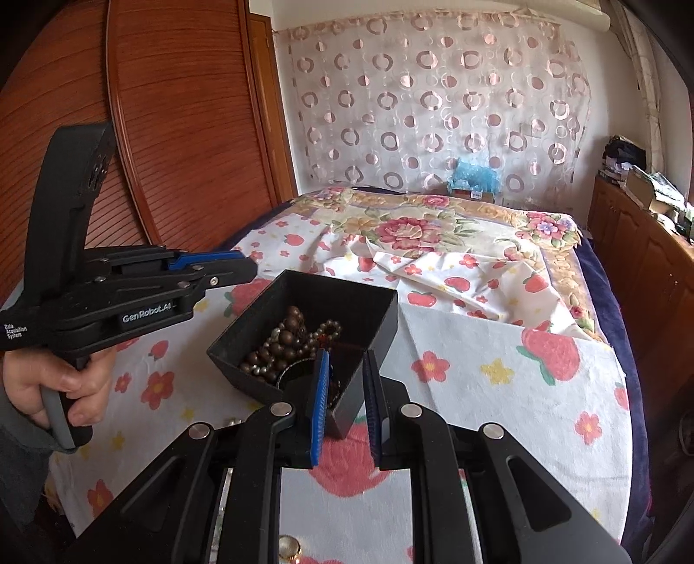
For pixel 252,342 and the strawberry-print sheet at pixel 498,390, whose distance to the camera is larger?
pixel 252,342
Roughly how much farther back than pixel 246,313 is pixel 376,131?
roughly 149.6cm
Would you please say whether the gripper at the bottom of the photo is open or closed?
The gripper is slightly open.
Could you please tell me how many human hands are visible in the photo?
One hand
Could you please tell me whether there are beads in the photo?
Yes, there are.
